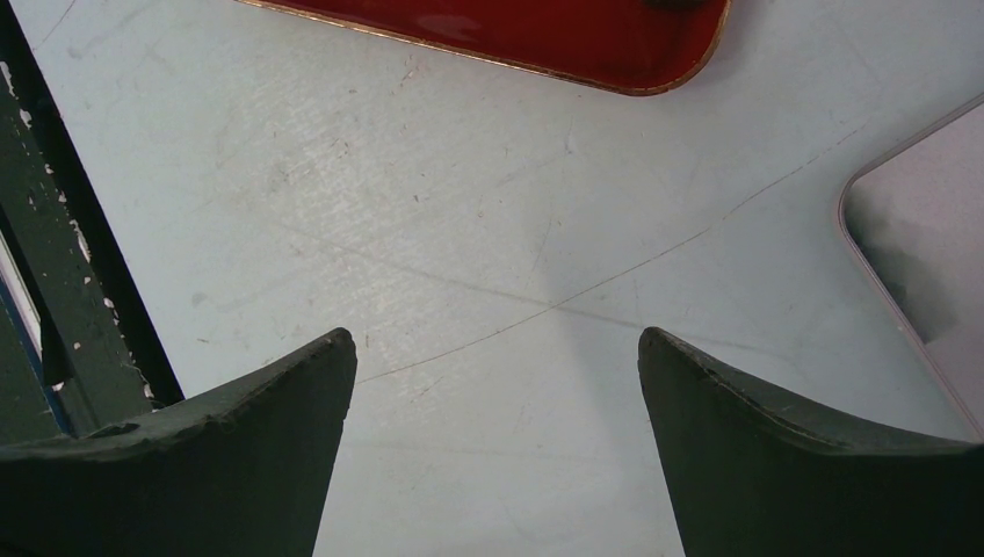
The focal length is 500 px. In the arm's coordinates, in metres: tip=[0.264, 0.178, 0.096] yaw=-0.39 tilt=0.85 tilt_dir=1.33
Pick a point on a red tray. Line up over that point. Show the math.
Red tray: pixel (627, 46)
Where the gripper would land: (528, 307)
Gap right in the image ~ 0.046 m
Gap up in the image ~ 0.115 m
Image right, in the arm's axes = (cos(yaw), sin(yaw)) = (cos(-0.39), sin(-0.39)) = (0.925, -0.380)
Image up, in the arm's axes = (-sin(yaw), cos(yaw)) = (0.380, 0.925)
Move = gap right * image right + gap up * image up = 0.046 * (0.925, -0.380) + 0.115 * (0.380, 0.925) = (0.086, 0.089) m
Goal = tip + move = (0.264, 0.178) + (0.086, 0.089) = (0.350, 0.267) m
Length of the move = sqrt(0.086**2 + 0.089**2) = 0.124 m
Lined up before the move (within 0.02 m)? 0.124 >= 0.02, so no
